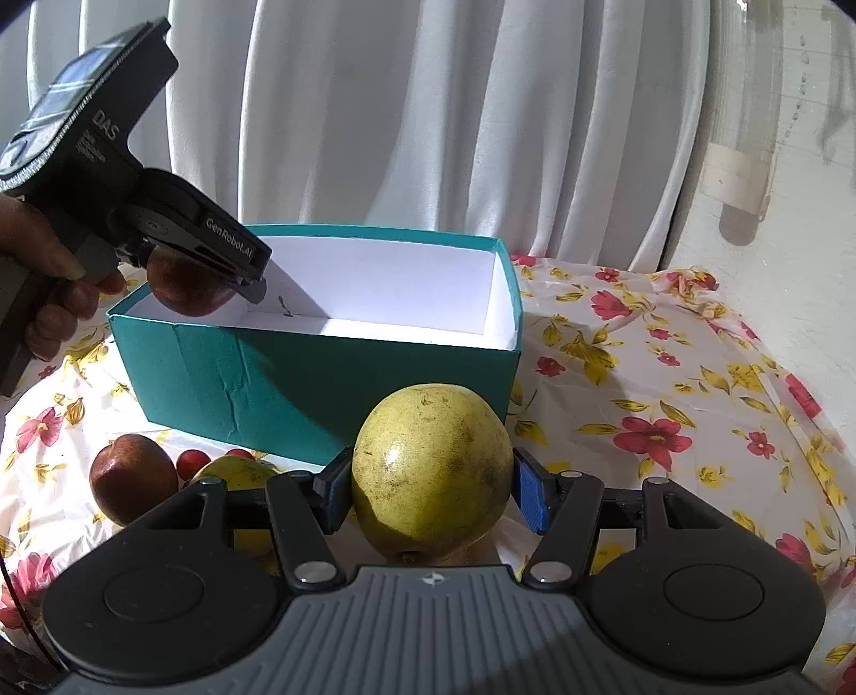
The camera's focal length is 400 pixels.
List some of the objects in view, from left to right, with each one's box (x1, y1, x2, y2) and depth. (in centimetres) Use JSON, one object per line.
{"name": "white curtain", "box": [0, 0, 709, 271], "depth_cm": 48.4}
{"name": "teal box", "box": [108, 225, 522, 465], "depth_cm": 42.9}
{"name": "small red tomato", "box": [176, 450, 211, 481], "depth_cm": 20.5}

